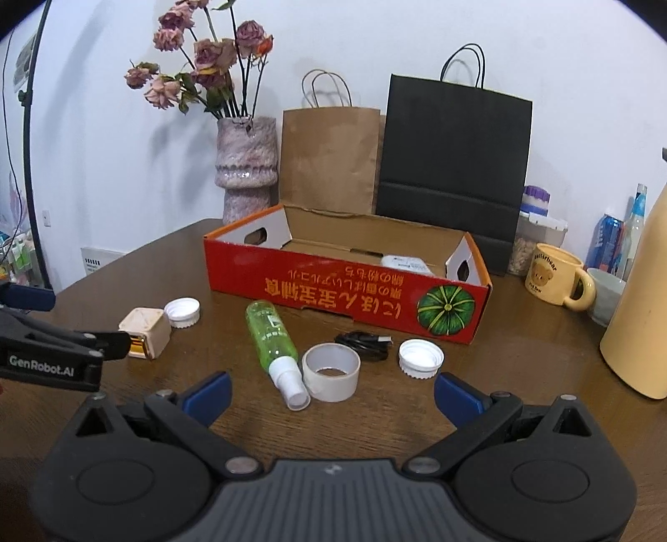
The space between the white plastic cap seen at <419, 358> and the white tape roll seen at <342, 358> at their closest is 44 mm.
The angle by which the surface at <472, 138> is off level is 88°.
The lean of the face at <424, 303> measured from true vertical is 2°.
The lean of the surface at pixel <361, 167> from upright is 10°.
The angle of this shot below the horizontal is 23°.
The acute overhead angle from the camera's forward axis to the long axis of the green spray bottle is 27°.
